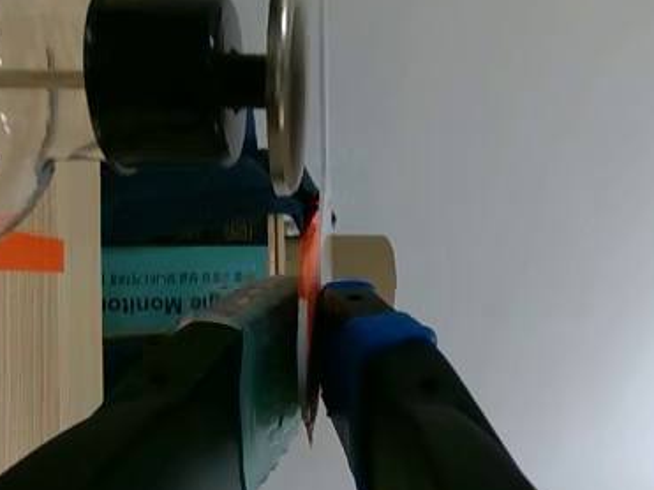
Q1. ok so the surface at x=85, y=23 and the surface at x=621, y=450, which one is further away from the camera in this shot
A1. surface at x=621, y=450

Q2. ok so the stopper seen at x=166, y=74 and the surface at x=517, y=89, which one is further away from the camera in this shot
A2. surface at x=517, y=89

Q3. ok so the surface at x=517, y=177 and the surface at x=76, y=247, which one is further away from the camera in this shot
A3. surface at x=517, y=177

